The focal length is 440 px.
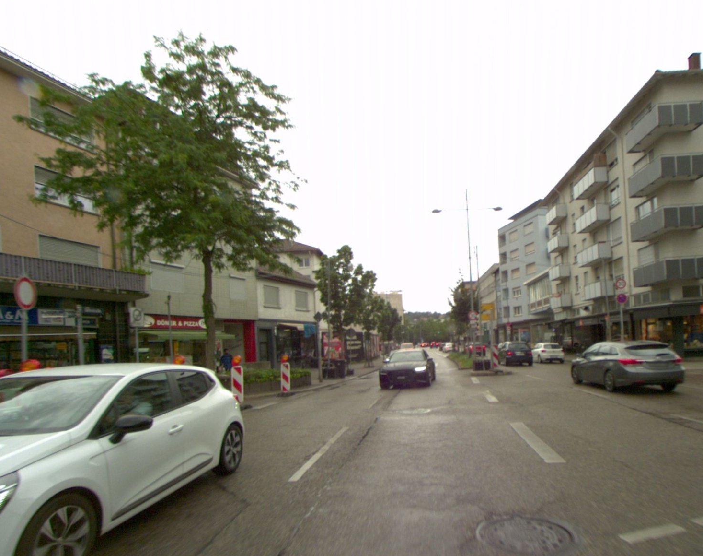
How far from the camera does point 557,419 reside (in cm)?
829

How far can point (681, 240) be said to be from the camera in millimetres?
22715

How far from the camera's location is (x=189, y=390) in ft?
16.6

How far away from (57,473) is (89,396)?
0.96 m

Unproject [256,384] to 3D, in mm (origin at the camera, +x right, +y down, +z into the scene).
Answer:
(-3381, 3958, 16327)

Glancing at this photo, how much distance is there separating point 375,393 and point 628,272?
73.1ft

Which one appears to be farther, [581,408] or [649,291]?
[649,291]

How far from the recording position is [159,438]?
13.8 ft

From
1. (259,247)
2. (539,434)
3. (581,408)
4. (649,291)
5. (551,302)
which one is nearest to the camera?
(539,434)

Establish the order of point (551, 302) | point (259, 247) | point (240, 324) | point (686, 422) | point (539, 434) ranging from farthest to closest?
1. point (551, 302)
2. point (240, 324)
3. point (259, 247)
4. point (539, 434)
5. point (686, 422)

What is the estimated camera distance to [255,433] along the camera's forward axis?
8613 mm

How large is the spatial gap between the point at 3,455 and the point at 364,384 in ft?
57.5

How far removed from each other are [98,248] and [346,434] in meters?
18.2

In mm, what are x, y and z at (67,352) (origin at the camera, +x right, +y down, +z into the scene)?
(-11519, 3251, 19764)

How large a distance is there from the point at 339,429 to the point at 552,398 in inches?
262

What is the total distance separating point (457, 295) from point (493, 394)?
19239mm

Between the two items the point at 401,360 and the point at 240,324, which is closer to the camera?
the point at 401,360

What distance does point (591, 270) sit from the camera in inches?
1343

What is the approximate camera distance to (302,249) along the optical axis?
76.7 m

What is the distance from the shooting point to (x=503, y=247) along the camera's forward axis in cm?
6624

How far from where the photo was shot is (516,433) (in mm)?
7250

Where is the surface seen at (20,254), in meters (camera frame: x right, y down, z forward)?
(-12.32, -0.69, 19.06)

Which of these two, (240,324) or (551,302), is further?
(551,302)
